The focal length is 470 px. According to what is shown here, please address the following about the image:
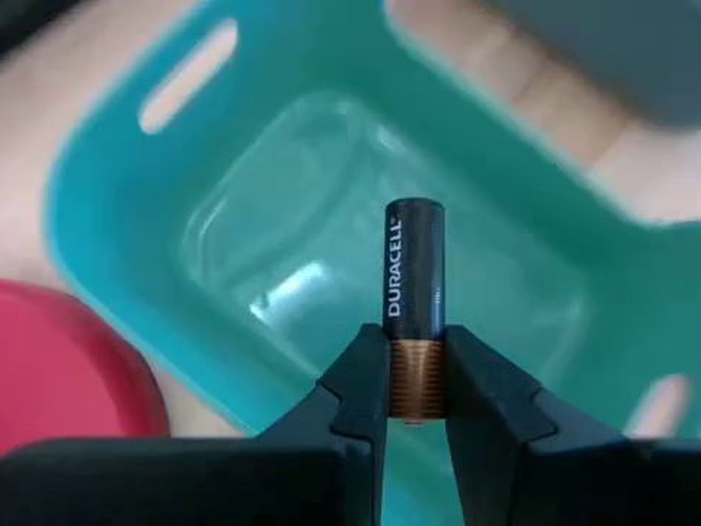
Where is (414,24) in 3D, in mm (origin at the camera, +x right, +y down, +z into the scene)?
(33, -122, 240)

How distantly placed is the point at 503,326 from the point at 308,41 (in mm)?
157

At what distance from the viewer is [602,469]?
0.041m

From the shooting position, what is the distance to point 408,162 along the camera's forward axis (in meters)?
0.226

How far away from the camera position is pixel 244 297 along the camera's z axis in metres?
0.210

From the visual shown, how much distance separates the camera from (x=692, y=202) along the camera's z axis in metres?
0.240

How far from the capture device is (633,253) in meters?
0.191

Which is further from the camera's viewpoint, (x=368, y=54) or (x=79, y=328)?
(x=368, y=54)

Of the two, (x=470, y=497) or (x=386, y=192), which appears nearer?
(x=470, y=497)

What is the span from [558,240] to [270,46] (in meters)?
0.155

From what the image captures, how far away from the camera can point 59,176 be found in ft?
0.459

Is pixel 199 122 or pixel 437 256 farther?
pixel 199 122

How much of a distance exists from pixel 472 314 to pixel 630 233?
7.5 centimetres

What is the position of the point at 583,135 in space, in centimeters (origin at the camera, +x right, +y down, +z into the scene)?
(12.1, -6.7, 24.0)

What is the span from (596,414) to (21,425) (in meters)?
0.208

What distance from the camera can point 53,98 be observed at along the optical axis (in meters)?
0.217

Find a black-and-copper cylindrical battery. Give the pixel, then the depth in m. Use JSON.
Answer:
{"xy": [415, 330], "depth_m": 0.097}

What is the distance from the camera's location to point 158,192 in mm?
194
